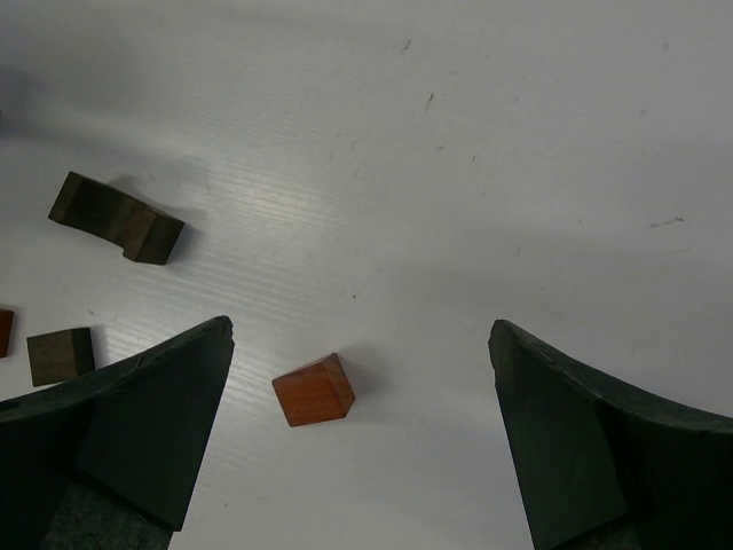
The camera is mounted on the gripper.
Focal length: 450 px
### To bring the lone reddish-brown cube near (312, 391) to the small dark brown cube near (61, 356), should the robot move it toward the left or the right side of the image?
left

### Direction check: does moving the dark arch-shaped block near (116, 219) to the lone reddish-brown cube near (312, 391) mean going left or right in the image?
right

### Is 10 cm of forward travel too little to carry the fingertips to the point where they line up with the small dark brown cube near (61, 356)?
nope

### Would the fingertips undershoot the level of the dark arch-shaped block near (116, 219) were the gripper moved 4 cm forward along its axis?
yep

